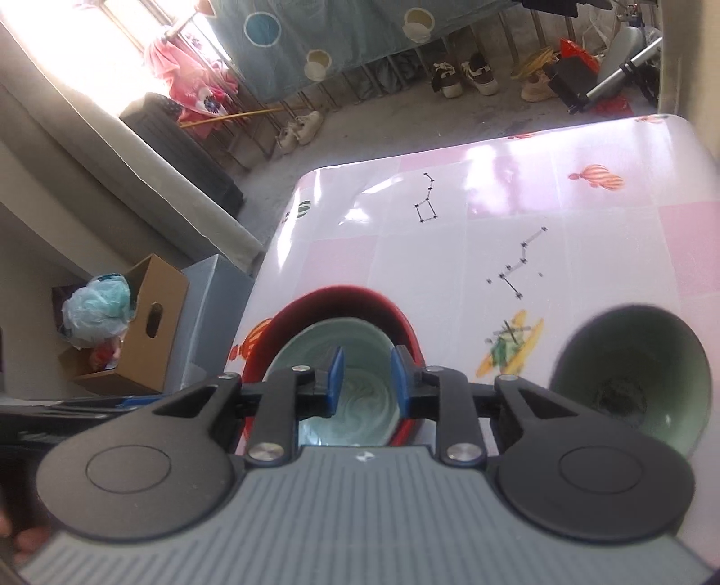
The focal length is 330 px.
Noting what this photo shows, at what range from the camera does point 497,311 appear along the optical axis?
264mm

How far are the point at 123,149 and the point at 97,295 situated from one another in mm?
512

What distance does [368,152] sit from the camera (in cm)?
134.6

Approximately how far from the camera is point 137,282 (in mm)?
750

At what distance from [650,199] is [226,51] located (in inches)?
86.13

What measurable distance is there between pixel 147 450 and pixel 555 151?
1.316 ft

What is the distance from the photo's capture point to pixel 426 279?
316 mm

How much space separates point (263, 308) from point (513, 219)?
1.007ft

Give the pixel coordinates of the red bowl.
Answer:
(342,299)

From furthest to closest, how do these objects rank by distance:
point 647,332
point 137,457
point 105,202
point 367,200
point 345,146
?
point 345,146, point 105,202, point 367,200, point 647,332, point 137,457

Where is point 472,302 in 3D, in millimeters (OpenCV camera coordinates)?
(90, 21, 280)

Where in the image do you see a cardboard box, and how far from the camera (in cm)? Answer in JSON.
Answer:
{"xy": [144, 324], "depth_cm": 61.3}

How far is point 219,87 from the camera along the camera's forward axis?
1921mm

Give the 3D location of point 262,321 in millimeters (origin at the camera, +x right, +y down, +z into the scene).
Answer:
(-130, 53, 400)

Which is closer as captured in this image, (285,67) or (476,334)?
(476,334)

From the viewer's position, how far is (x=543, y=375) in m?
0.219

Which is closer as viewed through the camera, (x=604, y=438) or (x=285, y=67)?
(x=604, y=438)

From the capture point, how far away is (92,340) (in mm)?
662

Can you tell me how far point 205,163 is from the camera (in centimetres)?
155.1
